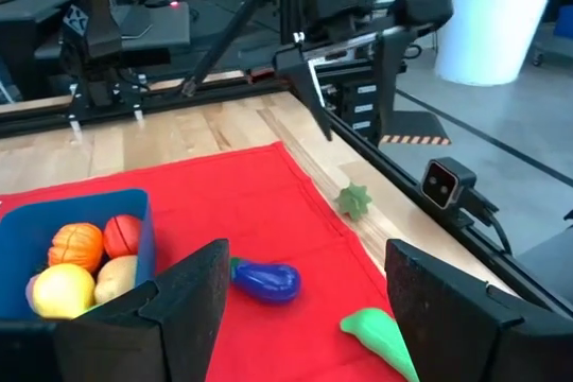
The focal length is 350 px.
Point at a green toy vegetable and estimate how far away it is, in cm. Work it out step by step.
Location: (352, 201)
Endpoints: (345, 214), (364, 185)
Size in pixels = sqrt((364 - 345)^2 + (214 - 185)^2) = 35 px
True size: about 3.7 cm
Distance from the camera = focal length * true size / size in pixels = 350 * 3.7 / 35 = 37.0 cm
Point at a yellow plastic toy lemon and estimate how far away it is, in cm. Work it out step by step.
Location: (65, 282)
Endpoints: (33, 289), (92, 292)
Size in pixels = sqrt((92 - 33)^2 + (292 - 289)^2) = 59 px
True size: about 4.3 cm
Distance from the camera = focal length * true size / size in pixels = 350 * 4.3 / 59 = 25.5 cm
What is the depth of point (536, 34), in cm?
346.6
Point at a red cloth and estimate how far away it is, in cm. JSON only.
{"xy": [242, 196], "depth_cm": 42.4}
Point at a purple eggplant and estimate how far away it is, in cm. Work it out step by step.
Location: (270, 281)
Endpoints: (261, 300), (266, 265)
Size in pixels = sqrt((266 - 261)^2 + (300 - 265)^2) = 35 px
True size: about 3.0 cm
Distance from the camera = focal length * true size / size in pixels = 350 * 3.0 / 35 = 30.0 cm
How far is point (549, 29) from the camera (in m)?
3.427
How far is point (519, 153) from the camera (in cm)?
210.0
